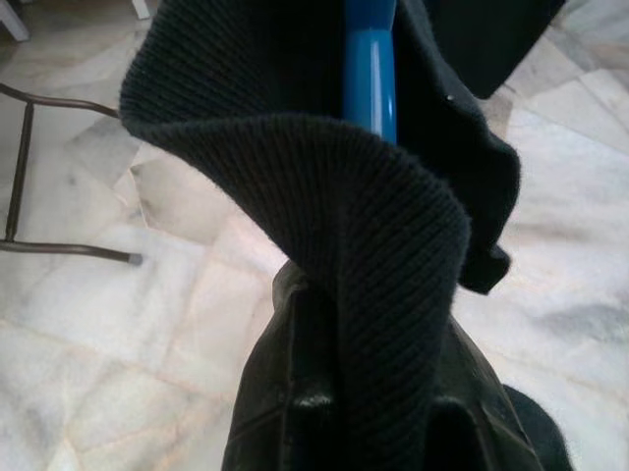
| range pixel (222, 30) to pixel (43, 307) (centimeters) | 97.2 |
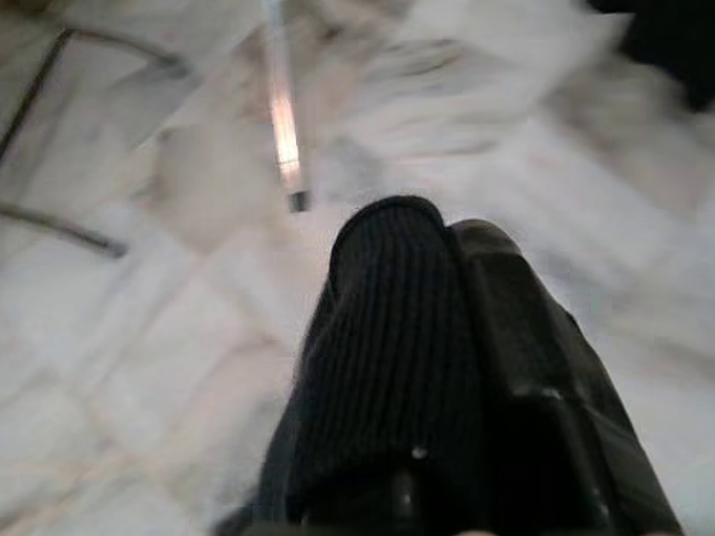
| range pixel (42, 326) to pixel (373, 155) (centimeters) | 62.8 |
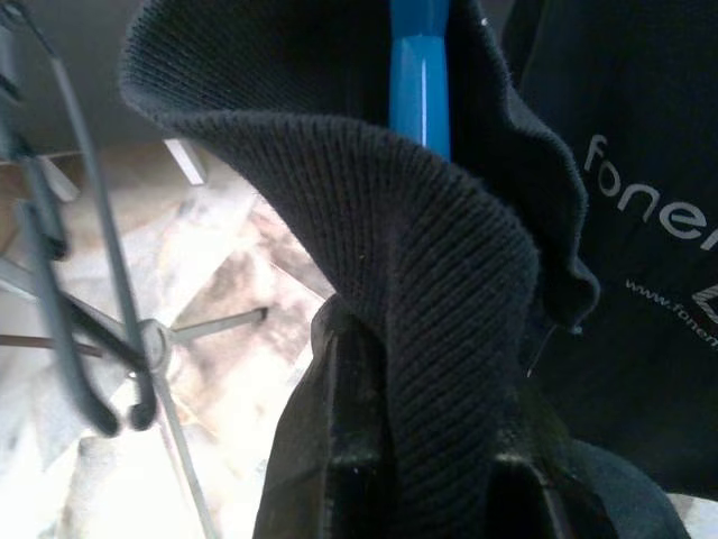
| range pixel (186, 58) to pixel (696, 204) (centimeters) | 31.8 |
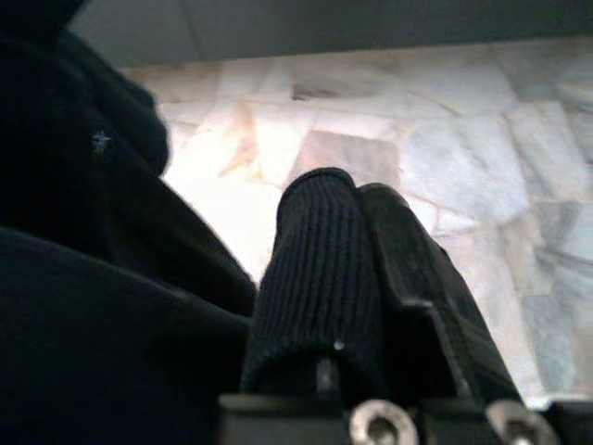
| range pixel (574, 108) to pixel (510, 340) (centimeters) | 62.6 |
